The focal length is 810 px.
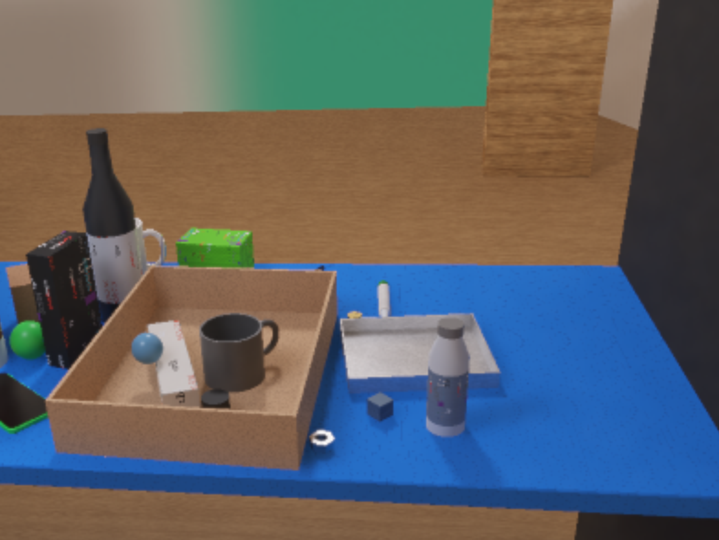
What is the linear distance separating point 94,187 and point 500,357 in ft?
2.094

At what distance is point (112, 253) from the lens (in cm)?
120.0

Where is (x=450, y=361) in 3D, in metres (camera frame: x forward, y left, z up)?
(0.945, -0.104, -0.106)

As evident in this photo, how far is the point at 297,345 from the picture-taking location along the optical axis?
3.895ft

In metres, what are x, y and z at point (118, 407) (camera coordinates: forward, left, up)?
(0.908, 0.280, -0.159)

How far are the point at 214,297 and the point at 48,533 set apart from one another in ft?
2.697

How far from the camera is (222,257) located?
4.524 feet

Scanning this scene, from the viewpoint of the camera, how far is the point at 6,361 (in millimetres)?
1142

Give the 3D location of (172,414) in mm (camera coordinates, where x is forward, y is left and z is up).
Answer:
(905, 214, -166)

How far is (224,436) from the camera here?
0.911m

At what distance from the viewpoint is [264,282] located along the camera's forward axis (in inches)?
49.94

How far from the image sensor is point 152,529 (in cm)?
172.6

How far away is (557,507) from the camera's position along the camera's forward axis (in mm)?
906

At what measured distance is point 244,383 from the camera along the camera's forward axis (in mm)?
1065
